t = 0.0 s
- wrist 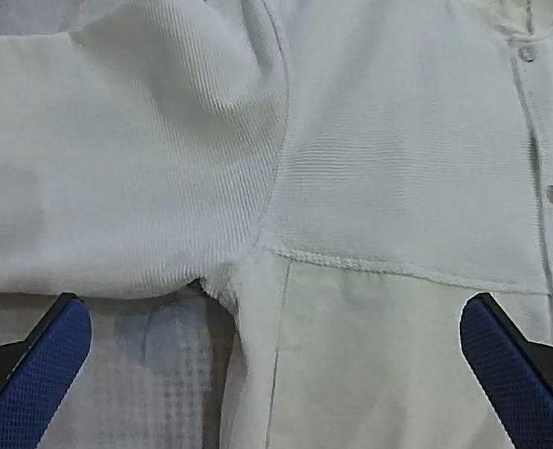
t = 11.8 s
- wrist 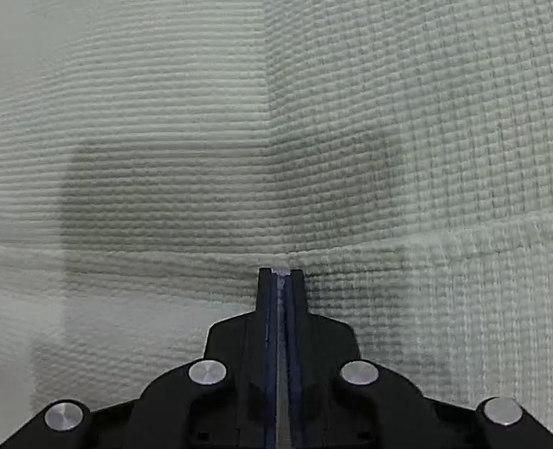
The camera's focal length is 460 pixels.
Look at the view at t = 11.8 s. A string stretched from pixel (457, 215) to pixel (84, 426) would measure 3.9 inches.
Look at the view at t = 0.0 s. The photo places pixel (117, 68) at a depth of 12.1 inches.
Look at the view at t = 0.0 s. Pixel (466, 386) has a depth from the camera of 10.4 inches.
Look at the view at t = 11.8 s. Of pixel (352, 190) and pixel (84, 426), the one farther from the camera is pixel (352, 190).
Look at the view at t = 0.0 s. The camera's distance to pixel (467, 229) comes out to 11.6 inches.
